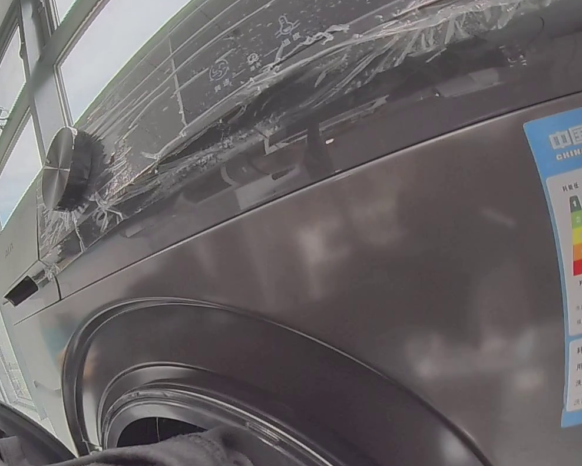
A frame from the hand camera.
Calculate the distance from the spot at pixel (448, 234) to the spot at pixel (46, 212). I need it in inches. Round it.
~11 in.

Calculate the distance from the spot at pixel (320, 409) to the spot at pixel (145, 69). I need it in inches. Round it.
~8 in.

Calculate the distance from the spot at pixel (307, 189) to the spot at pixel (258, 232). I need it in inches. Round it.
~1 in.

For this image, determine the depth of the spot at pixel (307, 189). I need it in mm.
~122 mm.

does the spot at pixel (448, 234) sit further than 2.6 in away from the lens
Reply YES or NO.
YES.

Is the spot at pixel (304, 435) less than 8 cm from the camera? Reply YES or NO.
NO.

